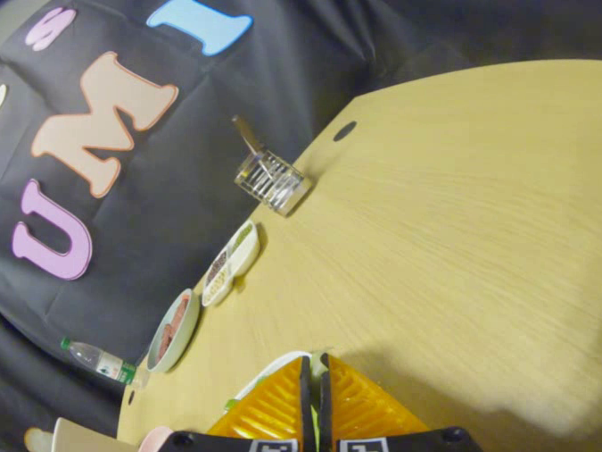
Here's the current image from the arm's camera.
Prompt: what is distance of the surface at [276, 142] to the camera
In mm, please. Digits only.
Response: 732

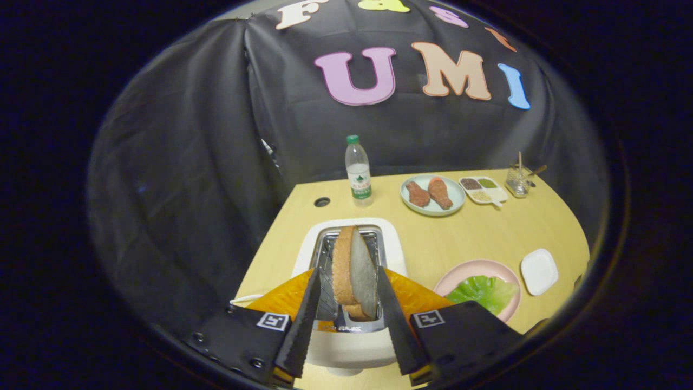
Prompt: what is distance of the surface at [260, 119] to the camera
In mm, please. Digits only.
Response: 609

